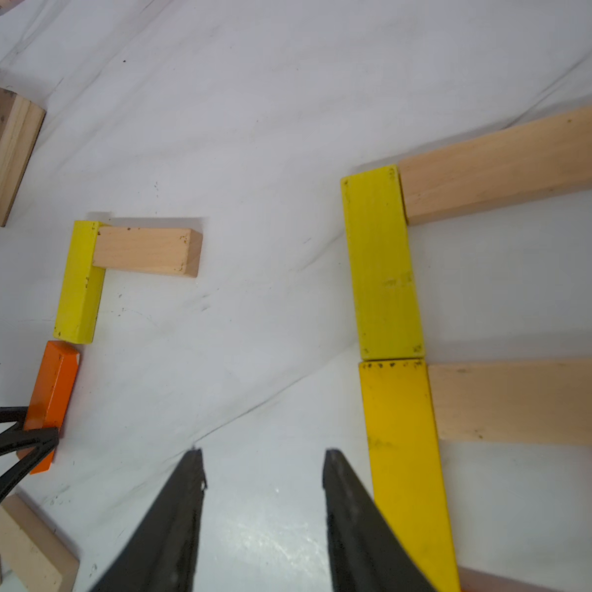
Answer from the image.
[INFO] the yellow block at <377, 235> real-world length: 8.8 cm
[INFO] the orange bottom block at <61, 356> width estimate: 2.9 cm
[INFO] the orange bottom block at <61, 356> or the beige plank at <591, 146> farther away: the orange bottom block
[INFO] the yellow block at <377, 235> z-depth: 16.5 cm
